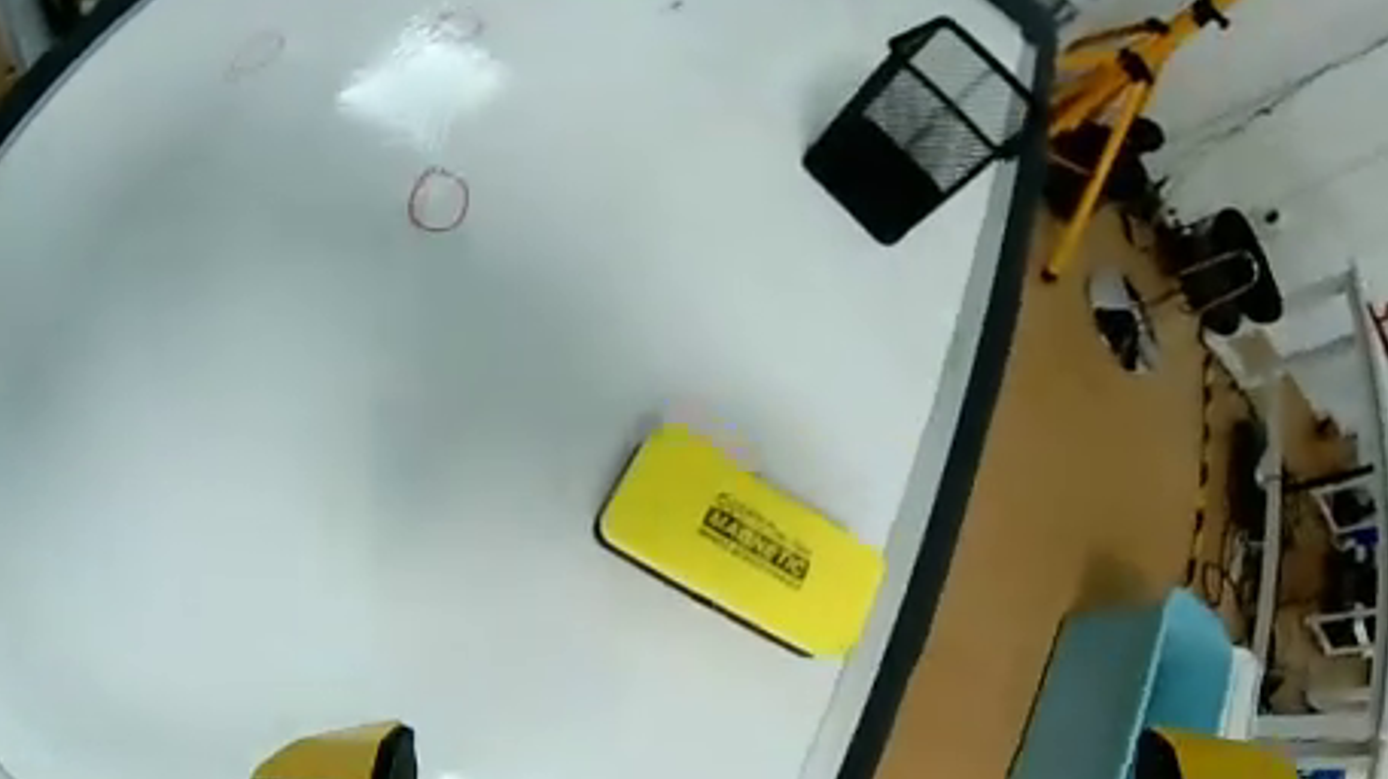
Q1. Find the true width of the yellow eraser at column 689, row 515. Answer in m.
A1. It measures about 0.051 m.

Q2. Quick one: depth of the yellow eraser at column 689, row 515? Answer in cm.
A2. I'd say 22.8 cm.

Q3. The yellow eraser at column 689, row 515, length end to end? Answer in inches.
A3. I'd say 4.3 in.

